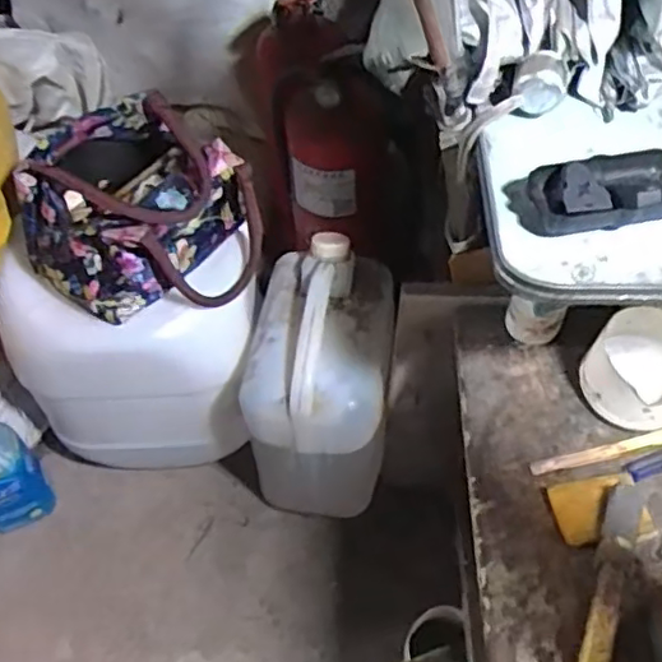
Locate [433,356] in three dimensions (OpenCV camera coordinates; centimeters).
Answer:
(10.3, 2.6, 73.4)

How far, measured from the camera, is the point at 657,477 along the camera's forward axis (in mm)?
587

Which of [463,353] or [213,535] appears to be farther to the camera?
[213,535]

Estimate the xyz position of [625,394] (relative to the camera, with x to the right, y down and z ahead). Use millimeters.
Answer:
(239, 52, 591)

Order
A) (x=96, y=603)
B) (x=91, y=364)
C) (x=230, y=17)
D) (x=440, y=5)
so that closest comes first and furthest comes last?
1. (x=440, y=5)
2. (x=91, y=364)
3. (x=96, y=603)
4. (x=230, y=17)

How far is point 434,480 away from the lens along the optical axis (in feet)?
3.07

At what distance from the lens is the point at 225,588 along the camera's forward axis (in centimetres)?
91.0

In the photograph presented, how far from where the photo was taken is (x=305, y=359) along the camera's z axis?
0.77 m

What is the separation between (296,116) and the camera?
0.88m

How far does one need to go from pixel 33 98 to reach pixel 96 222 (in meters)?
0.32

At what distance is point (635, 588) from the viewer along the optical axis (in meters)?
0.54

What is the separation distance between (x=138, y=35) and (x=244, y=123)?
18.9cm

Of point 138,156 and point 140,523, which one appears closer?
point 138,156

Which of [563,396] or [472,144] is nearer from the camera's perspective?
[472,144]

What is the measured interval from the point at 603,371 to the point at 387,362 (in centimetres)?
25.6

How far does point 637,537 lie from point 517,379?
0.530 feet

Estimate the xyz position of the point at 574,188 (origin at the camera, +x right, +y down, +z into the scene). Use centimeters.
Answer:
(16.1, -9.4, 48.2)

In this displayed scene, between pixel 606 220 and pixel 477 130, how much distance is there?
0.13 meters

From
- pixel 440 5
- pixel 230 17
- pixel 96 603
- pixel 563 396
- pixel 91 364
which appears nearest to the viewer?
pixel 440 5

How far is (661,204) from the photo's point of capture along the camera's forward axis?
1.577 ft

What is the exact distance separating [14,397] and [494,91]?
72.4cm

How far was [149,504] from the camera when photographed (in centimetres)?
98.2

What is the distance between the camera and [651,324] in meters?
0.62
